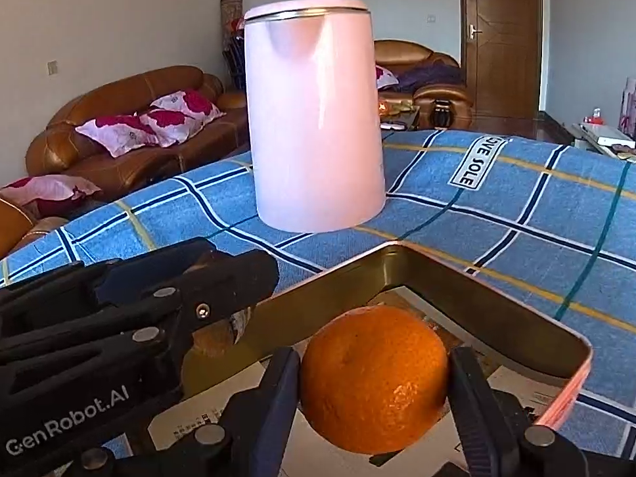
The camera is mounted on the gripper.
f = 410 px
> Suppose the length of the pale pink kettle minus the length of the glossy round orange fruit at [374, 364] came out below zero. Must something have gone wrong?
yes
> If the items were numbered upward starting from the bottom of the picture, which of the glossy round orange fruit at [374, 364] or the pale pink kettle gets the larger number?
the pale pink kettle
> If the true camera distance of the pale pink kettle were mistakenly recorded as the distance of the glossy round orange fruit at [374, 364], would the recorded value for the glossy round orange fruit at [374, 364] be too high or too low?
too high
